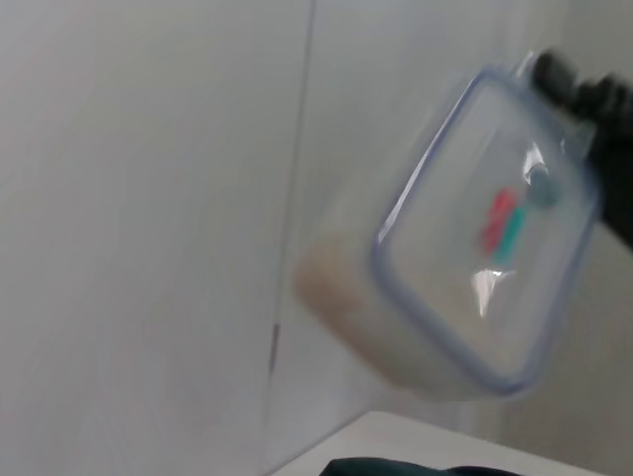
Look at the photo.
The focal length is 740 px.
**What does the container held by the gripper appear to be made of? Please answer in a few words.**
Translucent plastic

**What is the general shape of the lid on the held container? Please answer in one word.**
Rectangular

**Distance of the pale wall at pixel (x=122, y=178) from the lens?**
44.0 centimeters.

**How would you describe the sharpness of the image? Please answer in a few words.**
Soft, with motion blur

